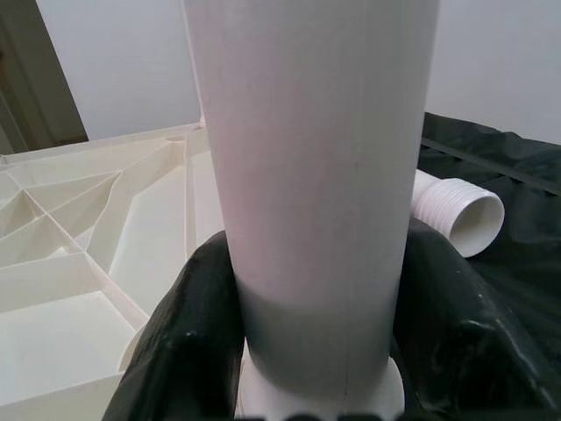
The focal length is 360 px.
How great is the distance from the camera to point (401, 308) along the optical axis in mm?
71

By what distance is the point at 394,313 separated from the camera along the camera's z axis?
0.073 meters

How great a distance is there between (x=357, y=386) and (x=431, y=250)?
0.108 ft

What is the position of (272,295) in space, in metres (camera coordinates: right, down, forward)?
(-0.002, 0.016, 0.063)

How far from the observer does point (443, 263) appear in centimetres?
6.4

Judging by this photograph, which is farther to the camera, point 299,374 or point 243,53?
point 299,374

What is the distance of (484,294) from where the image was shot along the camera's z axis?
5.9 centimetres

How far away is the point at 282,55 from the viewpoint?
49 millimetres

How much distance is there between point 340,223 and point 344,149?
1.1 cm

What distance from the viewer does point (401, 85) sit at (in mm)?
53

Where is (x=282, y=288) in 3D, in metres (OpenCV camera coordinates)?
(0.000, 0.014, 0.061)

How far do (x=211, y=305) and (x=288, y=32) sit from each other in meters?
0.045

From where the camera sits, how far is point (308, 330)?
0.211ft

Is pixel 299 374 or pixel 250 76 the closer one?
pixel 250 76

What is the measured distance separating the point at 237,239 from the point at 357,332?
0.092ft

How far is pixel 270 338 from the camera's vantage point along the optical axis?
70mm

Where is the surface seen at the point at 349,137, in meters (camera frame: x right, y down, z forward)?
(0.010, -0.010, 0.052)

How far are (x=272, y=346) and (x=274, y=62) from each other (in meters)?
0.053

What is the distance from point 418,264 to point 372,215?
0.057ft

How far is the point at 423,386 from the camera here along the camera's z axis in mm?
64
